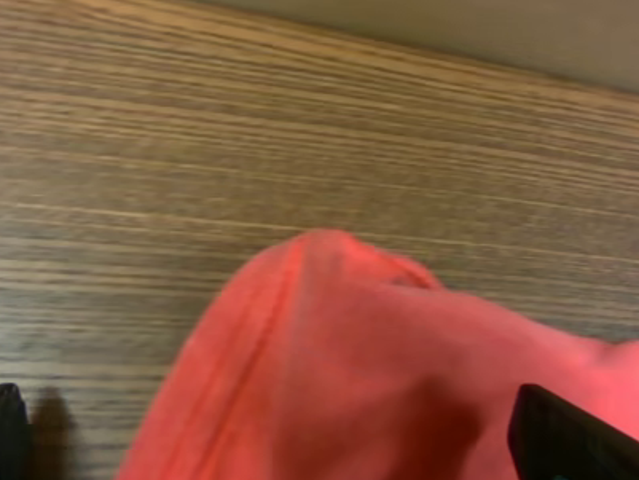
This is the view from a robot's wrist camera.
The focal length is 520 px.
Along the viewing direction, how far away is pixel [537, 468]?
Depth: 9.1 centimetres.
Say the depth of pixel [125, 289].
Pixel [125, 289] sits about 11.6 centimetres away.
Give me the depth of pixel [496, 472].
12.4 centimetres.
How much distance separates the camera from pixel [168, 67]?
That's 14.1 centimetres.
How far into the scene is pixel [109, 102], counting from the camera?
It's 13.2 centimetres away.
Give the depth of pixel [504, 196] relative to the camera.
Looks like 15.8 centimetres.
From pixel [125, 289], how far is pixel [537, 468]?
About 8.9 centimetres apart.
Would pixel [238, 461] be more than 22 centimetres from the camera in this shot? True or false?
false
